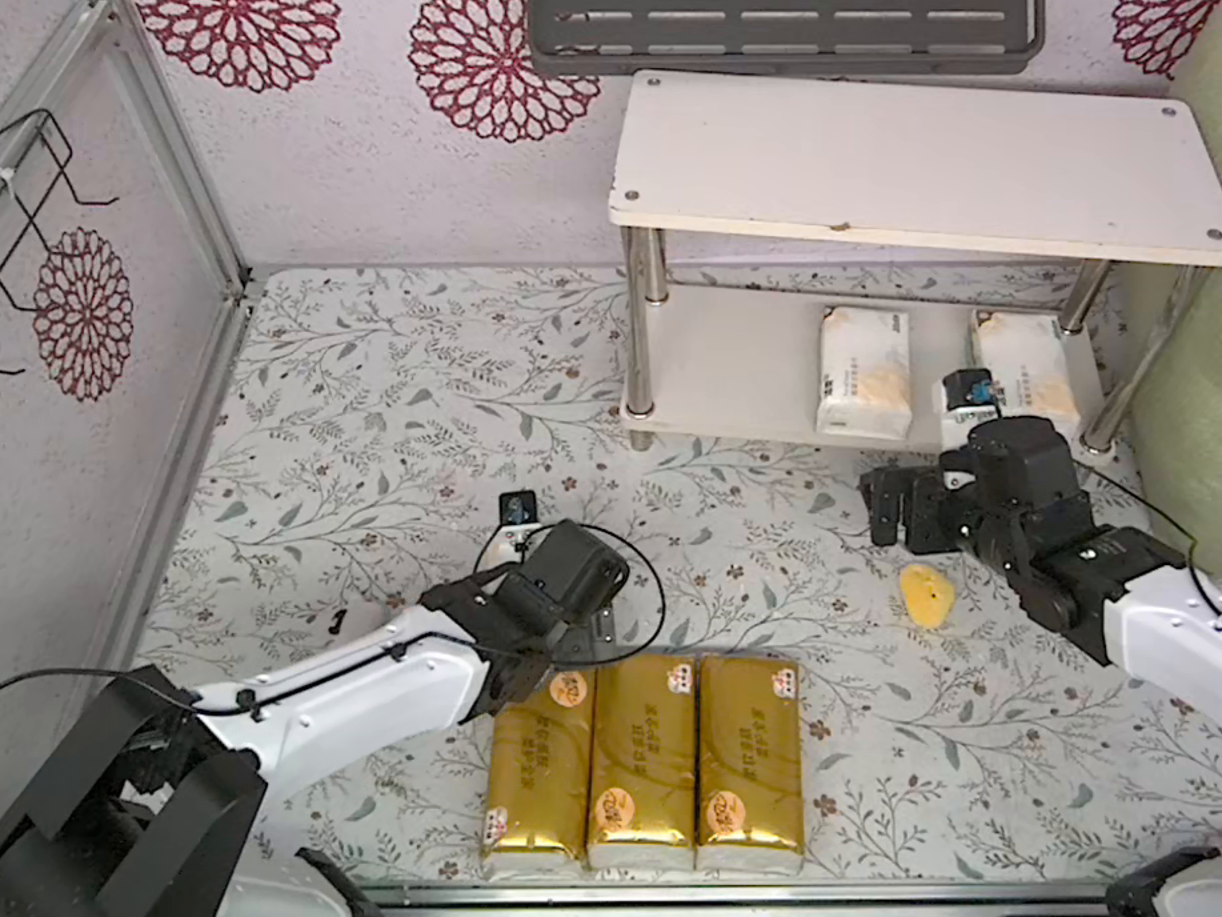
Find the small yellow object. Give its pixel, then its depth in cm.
(928, 596), 93.4 cm
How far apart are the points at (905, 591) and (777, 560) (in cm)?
12.6
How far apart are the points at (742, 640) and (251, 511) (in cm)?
52.2
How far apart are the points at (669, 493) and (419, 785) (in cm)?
36.5
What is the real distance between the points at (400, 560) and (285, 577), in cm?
11.1
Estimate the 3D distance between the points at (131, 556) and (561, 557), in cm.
59.9
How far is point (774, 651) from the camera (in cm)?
92.5
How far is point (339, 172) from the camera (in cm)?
116.7
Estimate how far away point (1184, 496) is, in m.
0.911
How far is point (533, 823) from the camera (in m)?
0.758
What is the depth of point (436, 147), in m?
1.148
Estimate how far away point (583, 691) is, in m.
0.827
